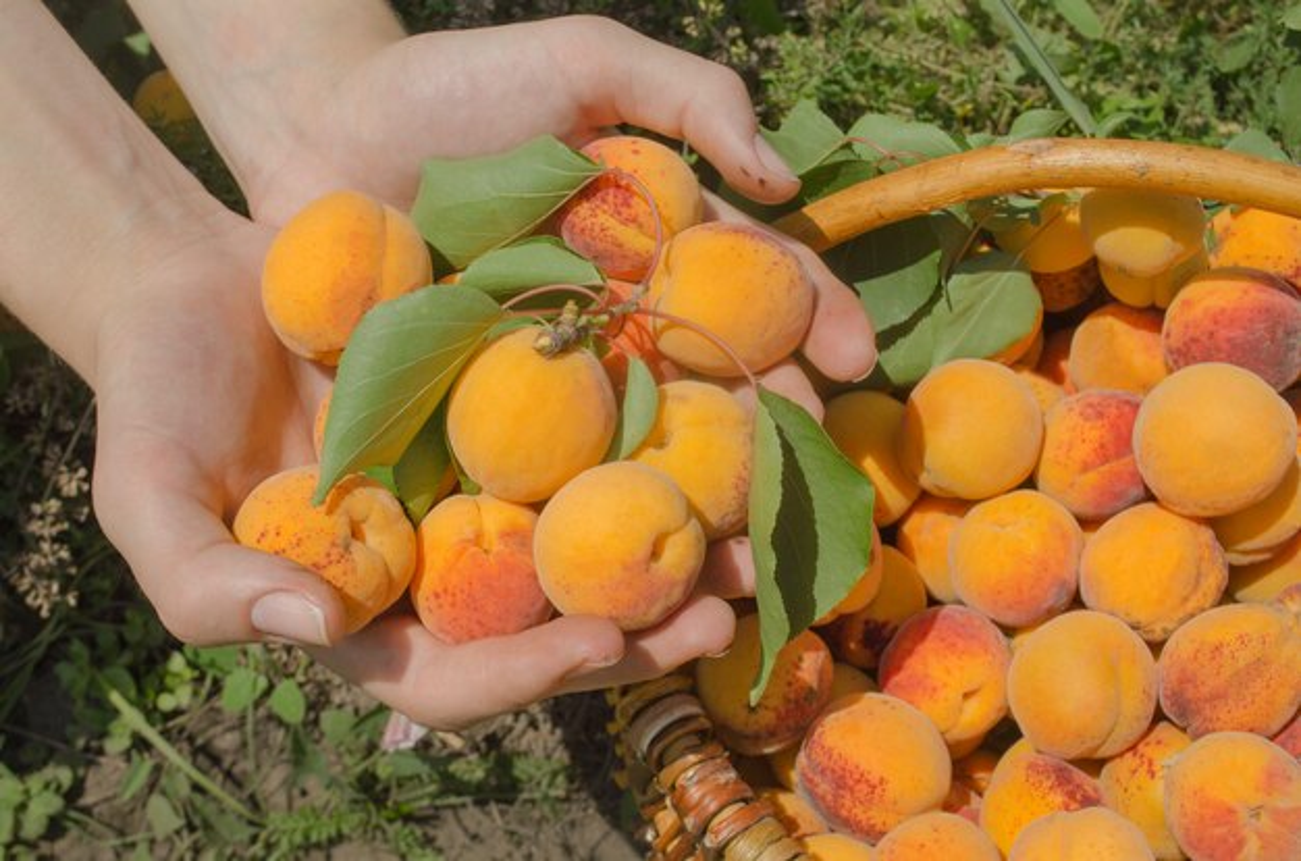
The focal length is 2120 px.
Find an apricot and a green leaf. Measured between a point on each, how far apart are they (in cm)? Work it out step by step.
Apricot: pixel (335, 537), depth ≈ 48.5 cm
Green leaf: pixel (801, 525), depth ≈ 49.9 cm
Offset across the image ≈ 10.8 cm
Depth offset = 49.9 − 48.5 = 1.4 cm
Straight-line distance = √(offset across the image² + depth offset²) = √(10.8² + 1.4²) = 10.9 cm
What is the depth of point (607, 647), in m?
0.463
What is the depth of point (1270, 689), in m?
0.526
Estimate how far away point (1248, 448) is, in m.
0.525
